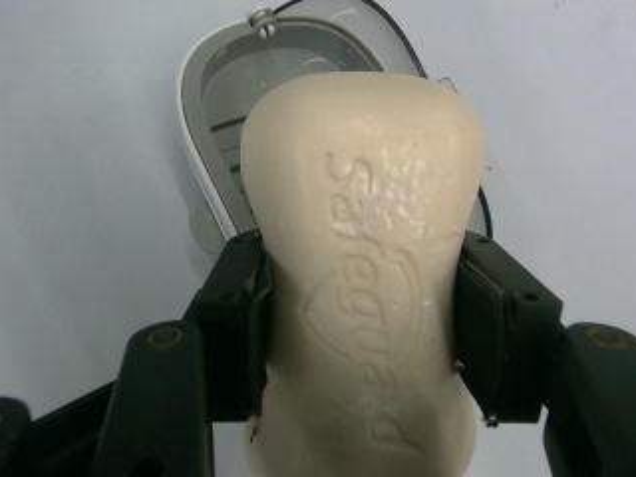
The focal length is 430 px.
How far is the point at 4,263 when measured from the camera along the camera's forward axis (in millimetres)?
179

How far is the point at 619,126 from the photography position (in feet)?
0.740

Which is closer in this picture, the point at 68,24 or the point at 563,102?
the point at 68,24

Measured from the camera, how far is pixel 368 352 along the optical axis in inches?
3.15

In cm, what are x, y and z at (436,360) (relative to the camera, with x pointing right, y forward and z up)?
(2.3, 8.3, -2.4)

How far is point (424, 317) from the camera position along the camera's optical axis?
0.082 meters

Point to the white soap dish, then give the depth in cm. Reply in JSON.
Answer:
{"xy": [199, 110], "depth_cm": 14.2}

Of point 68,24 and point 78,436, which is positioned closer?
point 78,436

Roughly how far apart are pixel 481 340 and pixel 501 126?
0.555ft

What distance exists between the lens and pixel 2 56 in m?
0.185

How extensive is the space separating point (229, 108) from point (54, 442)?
0.119 m

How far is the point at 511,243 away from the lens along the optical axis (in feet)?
0.691

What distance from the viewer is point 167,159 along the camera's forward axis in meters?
0.191

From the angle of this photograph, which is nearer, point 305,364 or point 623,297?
point 305,364

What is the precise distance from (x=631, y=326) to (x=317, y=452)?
0.207 metres

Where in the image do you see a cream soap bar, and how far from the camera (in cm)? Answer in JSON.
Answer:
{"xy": [362, 229], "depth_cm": 7.8}

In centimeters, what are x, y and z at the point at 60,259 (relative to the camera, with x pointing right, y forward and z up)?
(-10.8, 18.2, -0.9)

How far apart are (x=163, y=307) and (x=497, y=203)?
16.4cm

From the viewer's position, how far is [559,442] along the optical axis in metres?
0.066
